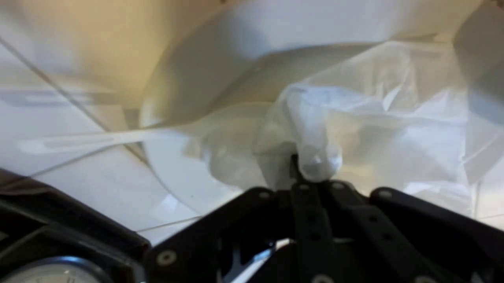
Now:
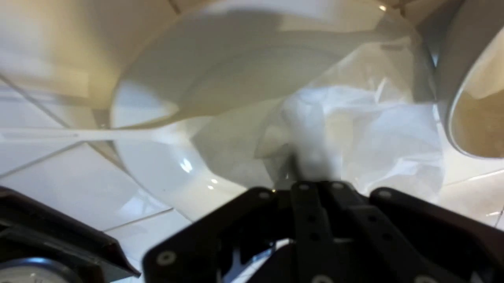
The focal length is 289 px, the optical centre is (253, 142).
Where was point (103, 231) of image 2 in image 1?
[136, 231]
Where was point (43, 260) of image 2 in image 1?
[77, 259]
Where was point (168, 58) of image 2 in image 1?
[214, 59]
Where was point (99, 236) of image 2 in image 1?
[132, 236]
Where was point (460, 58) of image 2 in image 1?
out of view
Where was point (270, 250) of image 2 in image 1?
on the gripper
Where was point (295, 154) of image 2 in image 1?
moved
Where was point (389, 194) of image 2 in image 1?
on the gripper
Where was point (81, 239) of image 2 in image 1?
[114, 239]
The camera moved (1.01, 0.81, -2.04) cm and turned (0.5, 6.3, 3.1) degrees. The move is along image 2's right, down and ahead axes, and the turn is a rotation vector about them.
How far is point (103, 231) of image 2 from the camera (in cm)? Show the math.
Same point in image 1: (136, 231)
Lens distortion: small
With the camera's turn undone = (136, 231) rotated by (-0.5, -6.3, -3.1) degrees = (102, 246)
Shift in y = 246 - 231 = 15 px
Pixels from centre = 246 - 142 = 104 px
Depth = (focal length · move down - pixels from centre · move ahead) / shift = (289 · 0.81 - 104 · (-2.04)) / 15 = (234.09 - (-212.16)) / 15 = 446.25 / 15 = 29.8 cm
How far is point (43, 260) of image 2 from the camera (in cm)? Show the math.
Same point in image 1: (77, 259)
Lens distortion: small
With the camera's turn undone = (77, 259) rotated by (-0.5, -6.3, -3.1) degrees = (37, 282)
Shift in y = 282 - 260 = 22 px
Pixels from centre = 282 - 142 = 140 px
Depth = (focal length · move down - pixels from centre · move ahead) / shift = (289 · 0.81 - 140 · (-2.04)) / 22 = (234.09 - (-285.6)) / 22 = 519.69 / 22 = 23.6 cm
